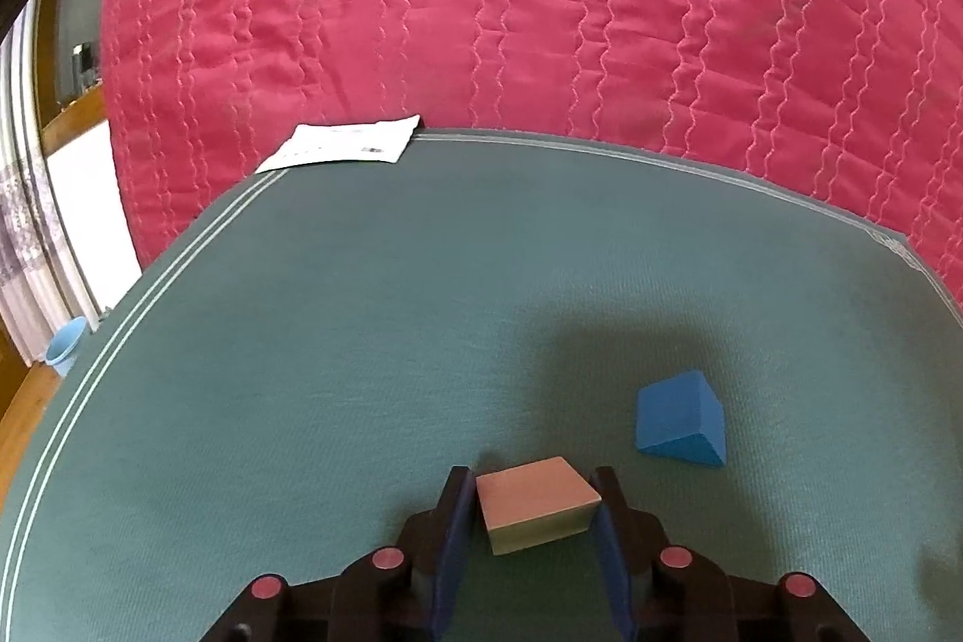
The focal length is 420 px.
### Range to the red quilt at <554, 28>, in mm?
Roughly 307mm.

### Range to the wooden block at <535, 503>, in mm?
Roughly 112mm.

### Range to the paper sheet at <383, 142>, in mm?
Roughly 332mm.

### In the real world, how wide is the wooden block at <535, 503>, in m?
About 0.031m.

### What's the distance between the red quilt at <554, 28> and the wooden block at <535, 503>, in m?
Approximately 0.412m.

